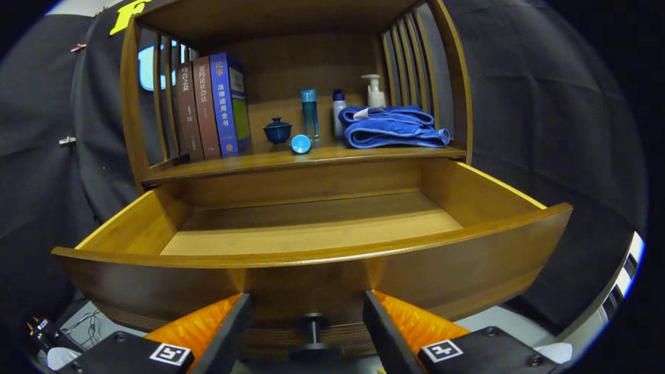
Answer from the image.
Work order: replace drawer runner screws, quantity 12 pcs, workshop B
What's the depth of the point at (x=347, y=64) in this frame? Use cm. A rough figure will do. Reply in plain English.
Approximately 60 centimetres.
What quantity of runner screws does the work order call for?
12 pcs
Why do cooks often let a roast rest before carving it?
Resting helps the meat hold on to its juices when it is cut.
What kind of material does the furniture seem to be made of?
Brown, polished wood
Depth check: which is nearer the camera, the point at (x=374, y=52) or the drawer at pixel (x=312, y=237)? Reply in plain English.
The drawer at pixel (x=312, y=237) is in front.
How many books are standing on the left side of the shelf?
There are three books standing there.
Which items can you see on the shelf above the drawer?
I can see books, a small dark lidded bowl, a light blue round object, some bottles and a folded blue cloth.
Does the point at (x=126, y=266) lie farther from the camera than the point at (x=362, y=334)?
No.
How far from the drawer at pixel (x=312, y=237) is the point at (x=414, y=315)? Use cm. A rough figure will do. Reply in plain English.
I'd say 26 centimetres.
